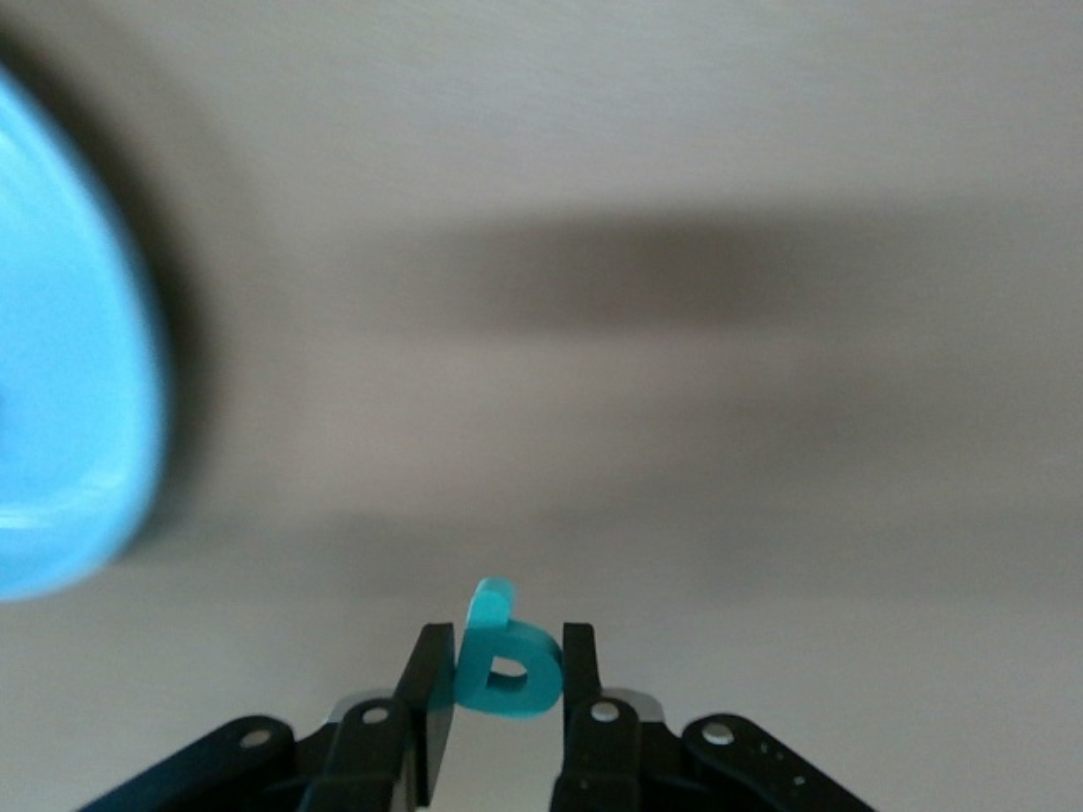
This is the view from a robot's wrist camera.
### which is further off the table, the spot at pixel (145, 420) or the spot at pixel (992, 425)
the spot at pixel (145, 420)

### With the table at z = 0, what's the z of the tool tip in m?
0.05 m

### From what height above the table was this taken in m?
0.18 m

